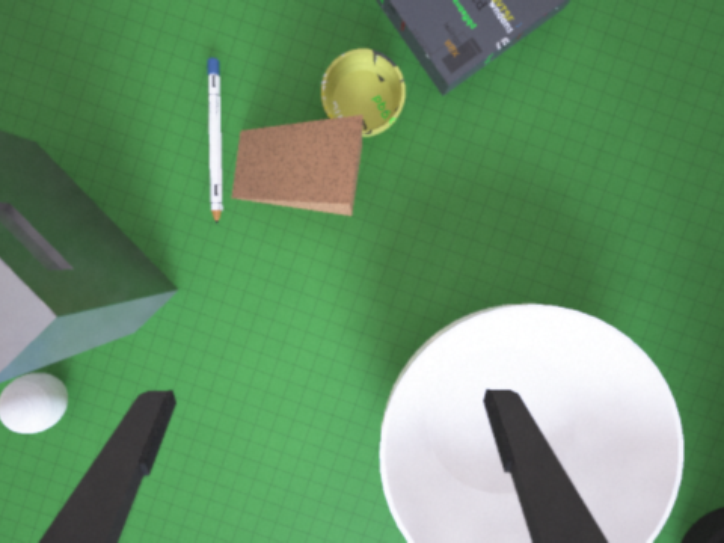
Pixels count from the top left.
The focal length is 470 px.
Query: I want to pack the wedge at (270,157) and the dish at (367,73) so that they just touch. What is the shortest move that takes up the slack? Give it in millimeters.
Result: 4
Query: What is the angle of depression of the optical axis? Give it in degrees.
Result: 87
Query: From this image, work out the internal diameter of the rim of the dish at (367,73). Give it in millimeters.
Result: 51
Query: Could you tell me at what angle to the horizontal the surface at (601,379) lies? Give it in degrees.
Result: 45
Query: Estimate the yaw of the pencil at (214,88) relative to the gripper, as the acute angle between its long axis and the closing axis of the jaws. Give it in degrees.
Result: 89
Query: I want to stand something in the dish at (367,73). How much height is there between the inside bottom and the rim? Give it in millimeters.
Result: 18
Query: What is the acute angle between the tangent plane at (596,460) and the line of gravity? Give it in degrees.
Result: 48
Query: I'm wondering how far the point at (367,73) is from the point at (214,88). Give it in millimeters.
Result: 106
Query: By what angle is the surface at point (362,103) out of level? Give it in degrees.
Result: 0
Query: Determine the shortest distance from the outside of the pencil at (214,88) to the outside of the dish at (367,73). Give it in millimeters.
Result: 73
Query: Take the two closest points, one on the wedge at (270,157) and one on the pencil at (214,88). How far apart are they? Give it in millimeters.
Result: 7
